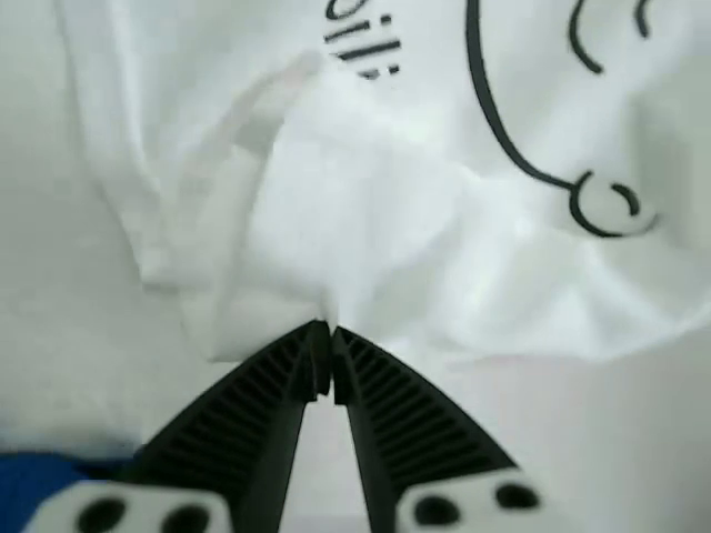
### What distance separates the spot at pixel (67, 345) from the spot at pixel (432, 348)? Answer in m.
0.118

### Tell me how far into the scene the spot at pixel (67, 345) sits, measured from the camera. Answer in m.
0.161

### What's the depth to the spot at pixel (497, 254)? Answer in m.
0.161

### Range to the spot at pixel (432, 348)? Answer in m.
0.172

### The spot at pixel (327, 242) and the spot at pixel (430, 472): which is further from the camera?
spot at pixel (327, 242)

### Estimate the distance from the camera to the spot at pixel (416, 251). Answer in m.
0.155

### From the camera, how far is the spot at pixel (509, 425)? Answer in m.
0.182

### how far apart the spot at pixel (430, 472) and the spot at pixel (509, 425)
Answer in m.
0.104

